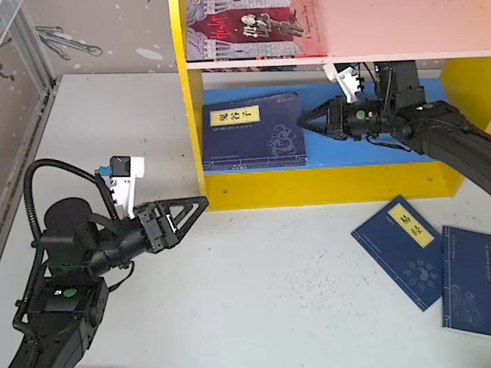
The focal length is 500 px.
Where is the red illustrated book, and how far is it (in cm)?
(267, 22), 72.4 cm
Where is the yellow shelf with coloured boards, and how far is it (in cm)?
(474, 35), 72.1 cm
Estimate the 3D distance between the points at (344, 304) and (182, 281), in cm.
29.3
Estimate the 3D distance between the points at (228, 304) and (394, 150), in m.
0.393
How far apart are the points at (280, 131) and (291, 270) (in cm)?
25.7
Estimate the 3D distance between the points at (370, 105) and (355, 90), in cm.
4.9
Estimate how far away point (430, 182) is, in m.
1.024
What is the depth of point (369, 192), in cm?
100.8
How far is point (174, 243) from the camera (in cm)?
67.7
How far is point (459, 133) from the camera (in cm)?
65.6
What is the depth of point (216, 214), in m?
0.993
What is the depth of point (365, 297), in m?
0.883
